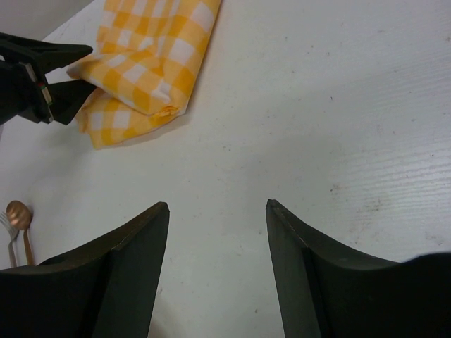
Distance from the claw tips to the cloth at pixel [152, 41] is estimated at 30.9 cm.
